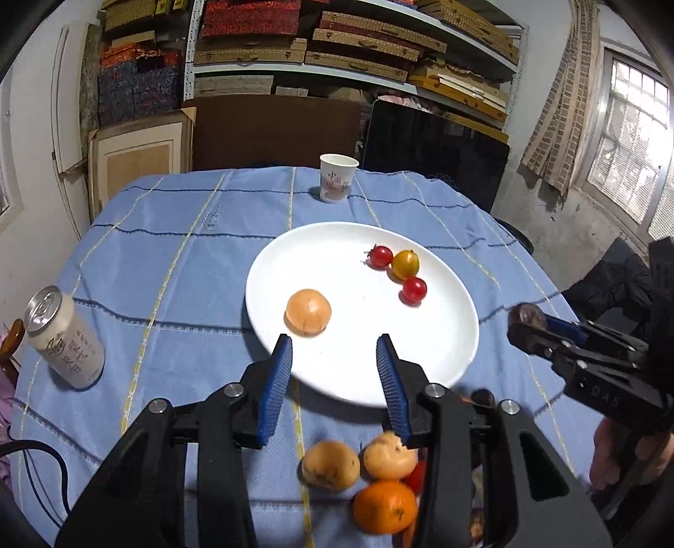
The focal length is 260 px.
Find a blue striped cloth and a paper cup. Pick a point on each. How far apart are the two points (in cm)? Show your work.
Blue striped cloth: at (158, 272), depth ≈ 27.7 cm
Paper cup: at (338, 168), depth ≈ 42.8 cm
Gap in the image plane ≈ 29.8 cm
Depth gap = 42.8 − 27.7 = 15.1 cm
Distance = √(gap in the image plane² + depth gap²) = √(29.8² + 15.1²) = 33.4 cm
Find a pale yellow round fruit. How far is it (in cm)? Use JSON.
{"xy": [387, 459], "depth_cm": 14.8}
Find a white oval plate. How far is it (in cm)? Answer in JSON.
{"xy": [436, 334], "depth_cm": 27.3}
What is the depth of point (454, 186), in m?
1.378
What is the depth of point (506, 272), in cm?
40.6
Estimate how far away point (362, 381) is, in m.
0.218
